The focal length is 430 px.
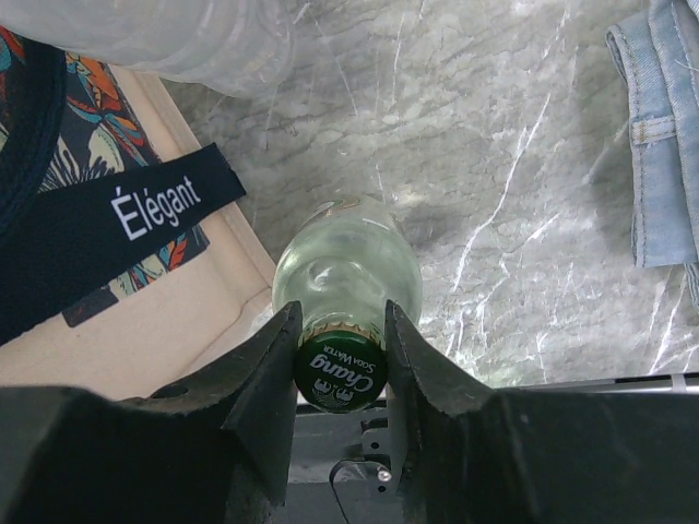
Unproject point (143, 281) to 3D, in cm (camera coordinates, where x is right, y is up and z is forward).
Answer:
(-9.5, -0.9, 18.9)

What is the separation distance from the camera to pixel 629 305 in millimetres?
280

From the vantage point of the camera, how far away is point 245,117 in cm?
27.1

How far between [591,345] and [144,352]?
0.897 feet

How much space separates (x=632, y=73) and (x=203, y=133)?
9.70 inches

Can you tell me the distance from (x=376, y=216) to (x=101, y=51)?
0.120 m

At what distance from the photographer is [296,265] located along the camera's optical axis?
0.563ft

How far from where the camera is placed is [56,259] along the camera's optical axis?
0.458 ft

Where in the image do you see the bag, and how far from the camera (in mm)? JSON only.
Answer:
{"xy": [165, 317], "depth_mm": 198}

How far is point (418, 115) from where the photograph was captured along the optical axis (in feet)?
0.854

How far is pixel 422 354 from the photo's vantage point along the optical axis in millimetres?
98

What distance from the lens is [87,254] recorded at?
15.3 centimetres

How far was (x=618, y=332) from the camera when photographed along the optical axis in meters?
0.286

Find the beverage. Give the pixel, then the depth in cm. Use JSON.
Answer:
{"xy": [347, 273], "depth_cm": 16.0}

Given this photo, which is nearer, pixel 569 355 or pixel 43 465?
pixel 43 465

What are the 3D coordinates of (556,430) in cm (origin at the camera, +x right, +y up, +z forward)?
(1.5, -1.3, 3.2)

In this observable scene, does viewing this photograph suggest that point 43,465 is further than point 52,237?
No

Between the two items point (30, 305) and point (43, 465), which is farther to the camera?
point (30, 305)

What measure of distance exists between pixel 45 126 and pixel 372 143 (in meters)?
0.174
